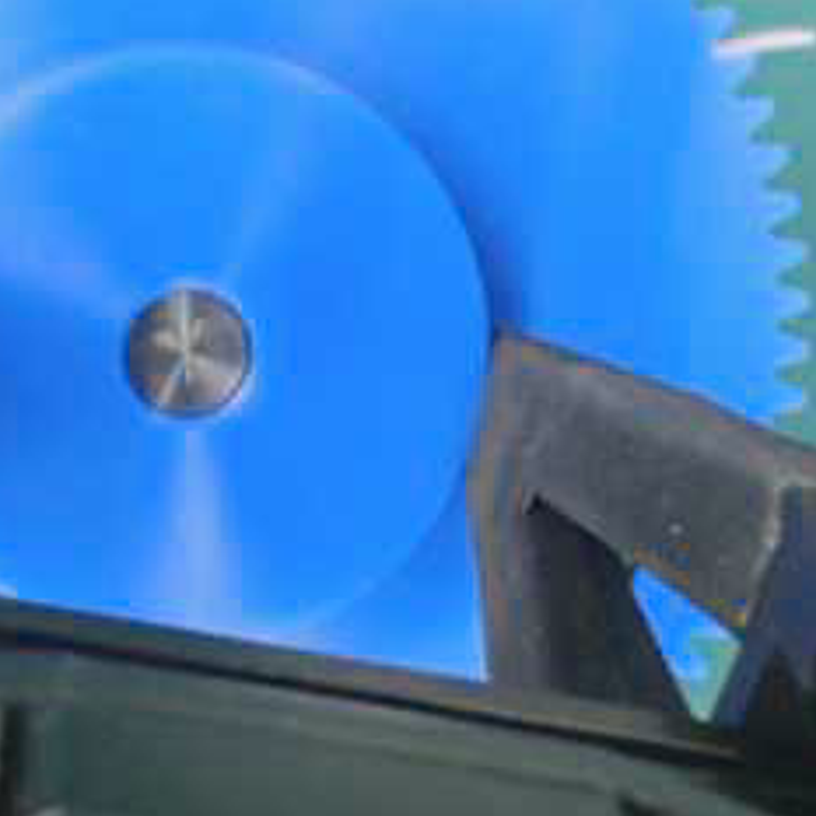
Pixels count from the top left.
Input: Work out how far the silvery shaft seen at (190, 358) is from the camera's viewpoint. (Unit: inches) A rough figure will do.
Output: Roughly 8 inches
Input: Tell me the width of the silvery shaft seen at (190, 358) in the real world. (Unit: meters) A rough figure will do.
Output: Roughly 0.01 meters
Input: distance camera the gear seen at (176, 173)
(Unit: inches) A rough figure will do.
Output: Roughly 8 inches
